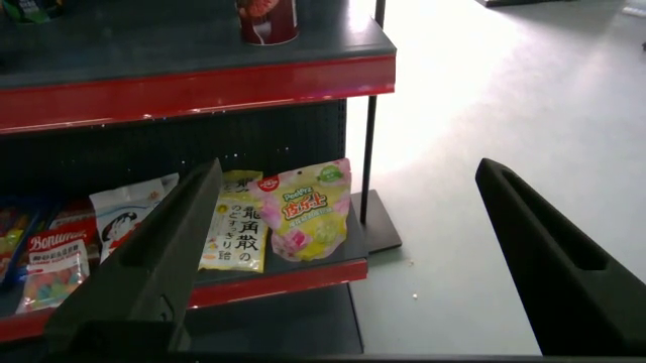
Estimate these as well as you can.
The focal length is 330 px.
Question: I'd like to know the distance between pixel x=472, y=43 and pixel x=47, y=298. Report lengths in centimeters.
Answer: Pixel x=472, y=43 and pixel x=47, y=298 are 288.4 cm apart.

Question: I'd like to know the distance between pixel x=393, y=24 and pixel x=93, y=94. Report lengths in centimeters.
Answer: Pixel x=393, y=24 and pixel x=93, y=94 are 289.2 cm apart.

Question: I'd like to know the distance between pixel x=496, y=104 and pixel x=301, y=303. Report lengths in centimeters.
Answer: Pixel x=496, y=104 and pixel x=301, y=303 are 176.6 cm apart.

Question: distance camera pixel x=93, y=94
Report lengths in centimeters.
Answer: Pixel x=93, y=94 has a depth from the camera of 32.4 cm.

Question: Looking at this photo, is pixel x=496, y=104 farther from the camera than pixel x=393, y=24?
Answer: nope

Question: Please tell me the depth of pixel x=47, y=298 as seen from the camera. Report lengths in centimeters.
Answer: In camera coordinates, pixel x=47, y=298 has a depth of 60.1 cm.

Question: Is pixel x=323, y=111 nearer than 100 cm to the camera or not?
Answer: yep

Question: From this vantage point, how far off is pixel x=472, y=43? Report lengths in centimeters.
Answer: Pixel x=472, y=43 lies at roughly 257.7 cm from the camera.

